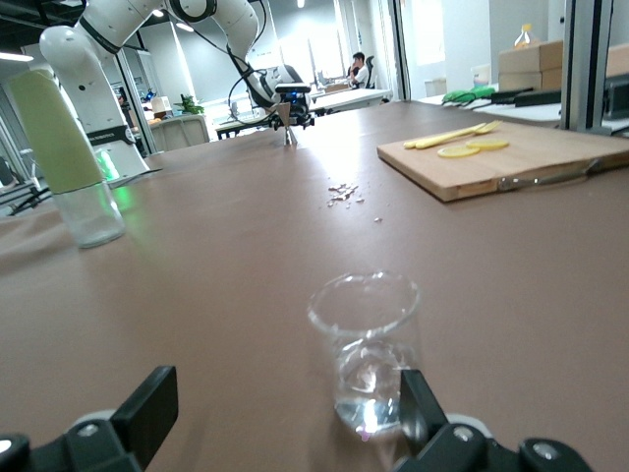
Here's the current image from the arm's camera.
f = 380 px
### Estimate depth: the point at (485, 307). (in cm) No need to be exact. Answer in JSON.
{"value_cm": 24}

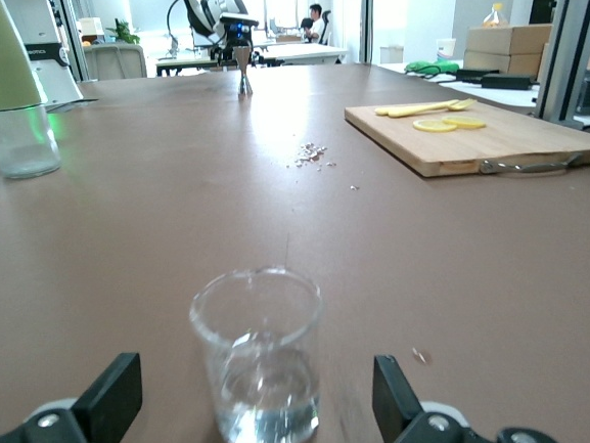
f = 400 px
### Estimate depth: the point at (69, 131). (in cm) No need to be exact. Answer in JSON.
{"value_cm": 72}

